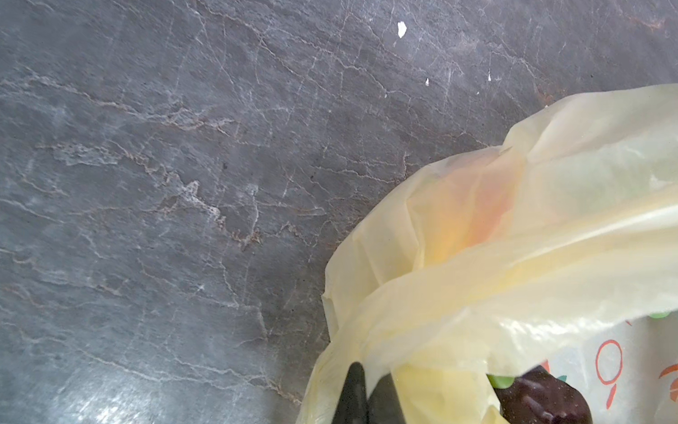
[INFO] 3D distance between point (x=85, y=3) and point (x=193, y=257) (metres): 0.110
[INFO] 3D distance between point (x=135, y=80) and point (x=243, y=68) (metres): 0.046
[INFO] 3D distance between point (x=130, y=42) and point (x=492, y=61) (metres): 0.214
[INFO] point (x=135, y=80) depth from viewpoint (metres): 0.143
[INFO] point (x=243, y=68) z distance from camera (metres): 0.156
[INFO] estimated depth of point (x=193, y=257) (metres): 0.141
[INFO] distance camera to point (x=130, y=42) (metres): 0.144
